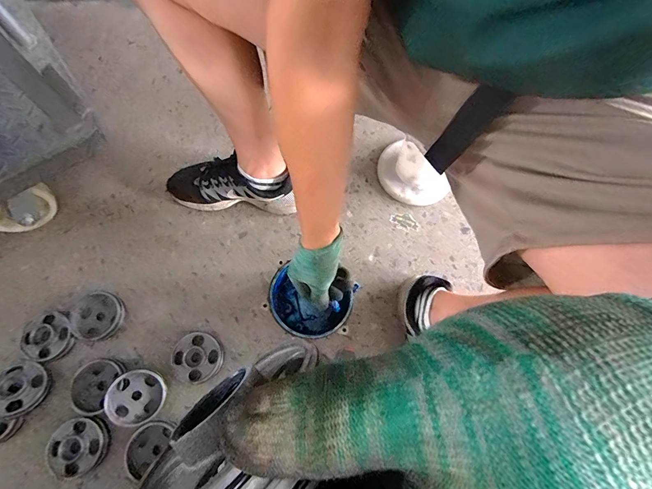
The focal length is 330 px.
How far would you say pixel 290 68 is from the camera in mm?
302

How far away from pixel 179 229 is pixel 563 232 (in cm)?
65.4

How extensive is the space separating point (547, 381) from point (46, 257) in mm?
839

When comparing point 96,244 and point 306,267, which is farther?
point 96,244

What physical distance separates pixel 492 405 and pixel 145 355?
663 millimetres

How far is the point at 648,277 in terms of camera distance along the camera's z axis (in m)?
0.220

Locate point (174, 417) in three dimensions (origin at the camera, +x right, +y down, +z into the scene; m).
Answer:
(-0.260, 0.298, 0.562)

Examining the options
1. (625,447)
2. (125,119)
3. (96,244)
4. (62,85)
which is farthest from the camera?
(125,119)

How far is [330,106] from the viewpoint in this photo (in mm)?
334

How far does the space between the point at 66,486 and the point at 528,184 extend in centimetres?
79.3

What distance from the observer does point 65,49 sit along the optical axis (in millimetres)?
820

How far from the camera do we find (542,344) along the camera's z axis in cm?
8.2

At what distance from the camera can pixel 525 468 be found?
69mm

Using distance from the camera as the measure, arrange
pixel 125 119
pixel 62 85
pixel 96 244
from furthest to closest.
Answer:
pixel 125 119 → pixel 96 244 → pixel 62 85

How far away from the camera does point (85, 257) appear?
0.659m

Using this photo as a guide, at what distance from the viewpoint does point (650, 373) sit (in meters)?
0.076

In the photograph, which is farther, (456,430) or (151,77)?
(151,77)

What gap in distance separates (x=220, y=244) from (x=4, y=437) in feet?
1.533

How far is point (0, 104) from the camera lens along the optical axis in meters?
0.565

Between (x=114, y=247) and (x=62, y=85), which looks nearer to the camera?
(x=62, y=85)

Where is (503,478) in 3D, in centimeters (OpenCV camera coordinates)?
(3.8, 5.0, 6.9)

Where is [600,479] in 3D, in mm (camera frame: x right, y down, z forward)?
(56, 48, 67)

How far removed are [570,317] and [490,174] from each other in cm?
32.1
